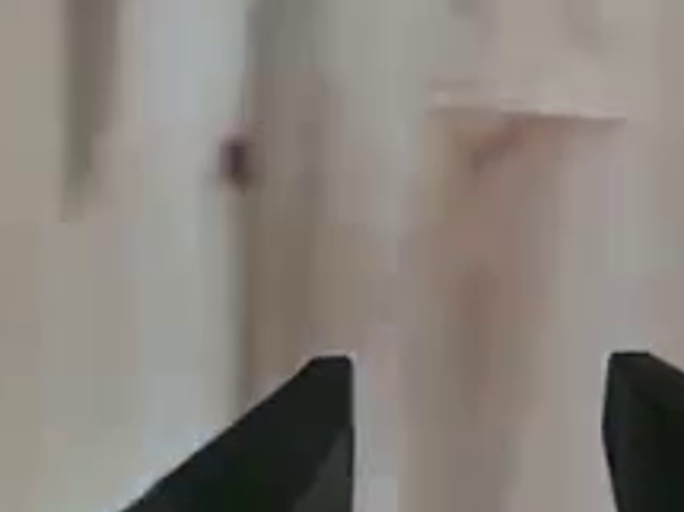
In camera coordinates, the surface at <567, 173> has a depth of 20.7 cm.
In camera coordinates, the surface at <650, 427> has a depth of 9.0 cm.
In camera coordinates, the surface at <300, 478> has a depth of 7.6 cm.
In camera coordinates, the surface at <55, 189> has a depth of 19.6 cm.
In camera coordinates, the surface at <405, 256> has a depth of 20.5 cm.
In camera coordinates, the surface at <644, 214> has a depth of 20.9 cm.
